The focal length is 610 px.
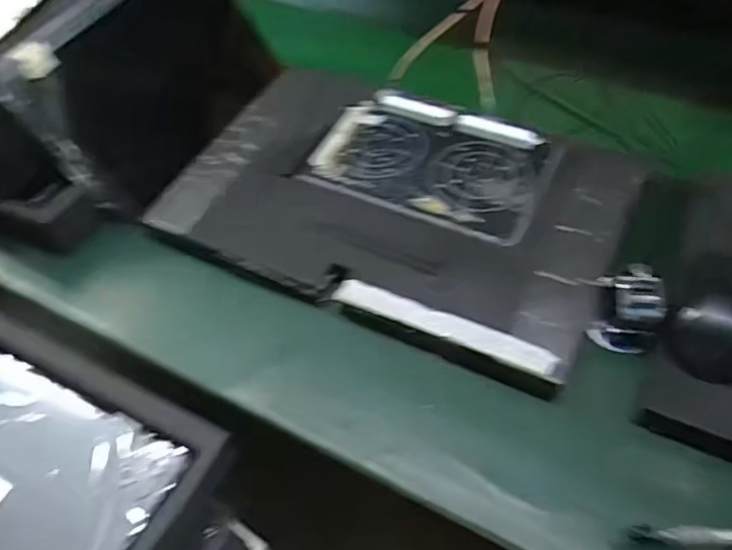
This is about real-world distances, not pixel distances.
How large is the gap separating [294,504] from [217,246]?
400 millimetres

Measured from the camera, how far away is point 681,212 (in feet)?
1.651

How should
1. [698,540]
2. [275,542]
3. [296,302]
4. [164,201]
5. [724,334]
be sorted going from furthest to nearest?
[275,542] > [164,201] > [296,302] > [724,334] > [698,540]

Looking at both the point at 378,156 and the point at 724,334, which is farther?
the point at 378,156

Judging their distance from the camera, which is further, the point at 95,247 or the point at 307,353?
the point at 95,247

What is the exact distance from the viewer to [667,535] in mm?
367

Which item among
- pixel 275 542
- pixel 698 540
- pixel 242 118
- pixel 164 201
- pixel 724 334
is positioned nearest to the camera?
pixel 698 540

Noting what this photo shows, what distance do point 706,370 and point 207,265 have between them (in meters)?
0.403

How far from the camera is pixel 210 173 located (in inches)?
22.41

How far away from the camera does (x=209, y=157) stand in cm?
58.8

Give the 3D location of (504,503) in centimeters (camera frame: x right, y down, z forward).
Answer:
(9.4, 15.3, 40.8)

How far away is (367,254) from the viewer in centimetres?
50.3

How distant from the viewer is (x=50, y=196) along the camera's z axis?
552 millimetres

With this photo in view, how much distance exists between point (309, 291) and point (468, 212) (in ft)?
0.500

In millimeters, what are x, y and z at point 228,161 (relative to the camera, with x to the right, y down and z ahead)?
(-132, -108, 579)

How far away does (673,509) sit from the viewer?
39.6 centimetres

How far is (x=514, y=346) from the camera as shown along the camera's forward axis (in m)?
0.448

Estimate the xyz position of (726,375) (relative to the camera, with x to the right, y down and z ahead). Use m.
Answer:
(0.253, 0.071, 0.426)

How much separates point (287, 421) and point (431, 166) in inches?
10.36

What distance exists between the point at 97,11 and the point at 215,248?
0.241 metres

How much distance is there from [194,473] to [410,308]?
0.196 metres

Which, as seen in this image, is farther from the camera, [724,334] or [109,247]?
[109,247]

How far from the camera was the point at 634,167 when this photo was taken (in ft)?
1.766
